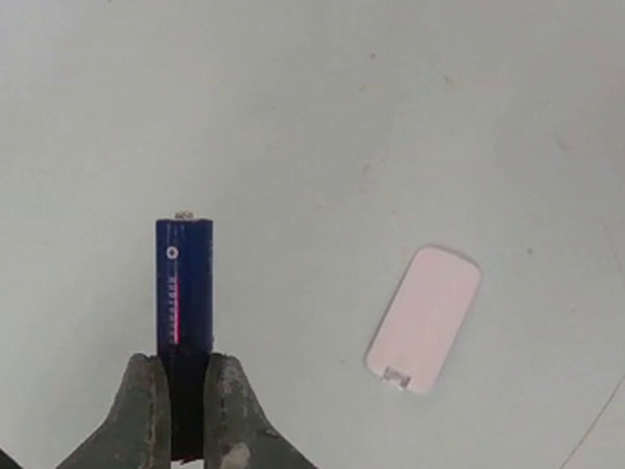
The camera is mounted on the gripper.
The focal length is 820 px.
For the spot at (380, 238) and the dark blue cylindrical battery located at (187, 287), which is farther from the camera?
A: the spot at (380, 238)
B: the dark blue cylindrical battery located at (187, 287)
A: the spot at (380, 238)
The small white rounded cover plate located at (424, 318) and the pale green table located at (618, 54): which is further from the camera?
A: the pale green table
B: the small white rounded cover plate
A: the pale green table
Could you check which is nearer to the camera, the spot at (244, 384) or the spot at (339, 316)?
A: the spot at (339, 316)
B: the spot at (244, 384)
B: the spot at (244, 384)
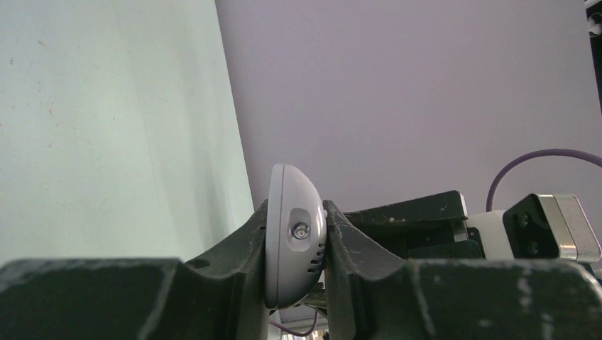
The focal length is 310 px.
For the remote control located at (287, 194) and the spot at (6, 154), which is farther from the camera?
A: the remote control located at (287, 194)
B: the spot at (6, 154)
B: the spot at (6, 154)
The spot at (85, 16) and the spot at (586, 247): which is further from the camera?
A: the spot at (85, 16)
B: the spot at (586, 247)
A: the spot at (85, 16)
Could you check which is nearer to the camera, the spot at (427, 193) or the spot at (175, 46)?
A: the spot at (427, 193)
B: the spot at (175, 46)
B: the spot at (175, 46)
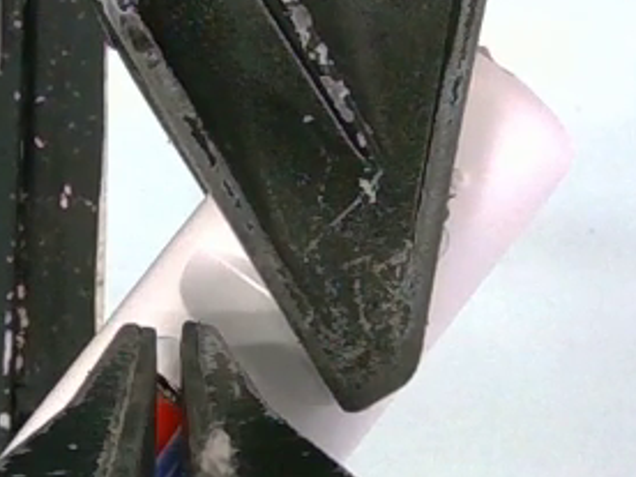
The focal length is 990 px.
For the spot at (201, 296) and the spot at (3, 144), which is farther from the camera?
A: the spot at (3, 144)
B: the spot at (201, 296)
A: the spot at (3, 144)
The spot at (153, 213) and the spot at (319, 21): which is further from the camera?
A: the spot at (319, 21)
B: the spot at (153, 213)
B: the spot at (153, 213)
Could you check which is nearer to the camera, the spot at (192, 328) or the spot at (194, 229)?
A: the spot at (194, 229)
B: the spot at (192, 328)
B: the spot at (192, 328)
